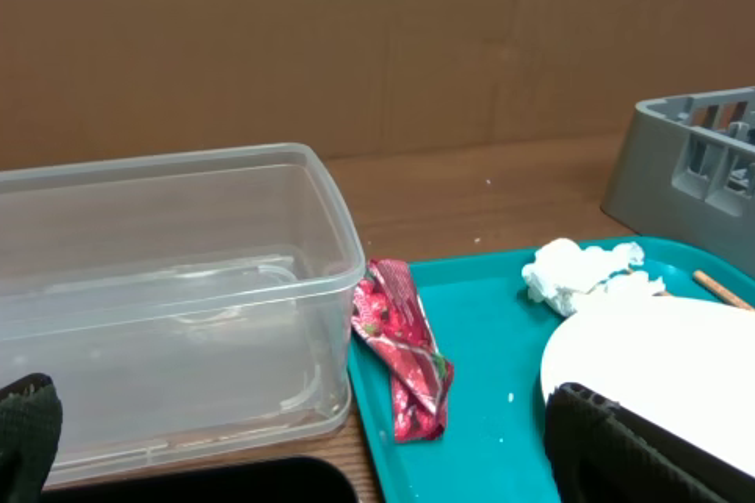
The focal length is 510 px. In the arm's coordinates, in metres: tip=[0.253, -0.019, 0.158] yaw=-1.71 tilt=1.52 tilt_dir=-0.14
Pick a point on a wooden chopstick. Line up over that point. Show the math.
Wooden chopstick: at (705, 281)
Where the gripper would land: below the picture
Offset right in the picture ~ 0.295 m
Offset up in the picture ~ 0.242 m
Picture right, in the arm's axes = (cos(yaw), sin(yaw)) = (cos(-1.71), sin(-1.71)) = (-0.139, -0.990)
Picture up, in the arm's axes = (-sin(yaw), cos(yaw)) = (0.990, -0.139)
Move = offset right * picture right + offset up * picture up = 0.295 * (-0.139, -0.990) + 0.242 * (0.990, -0.139) = (0.199, -0.326) m
New position = tip + move = (0.253, -0.019) + (0.199, -0.326) = (0.452, -0.345) m
Length of the move = sqrt(0.199**2 + (-0.326)**2) = 0.382 m
Lined up before moving (within 0.02 m)? 0.382 >= 0.02, so no
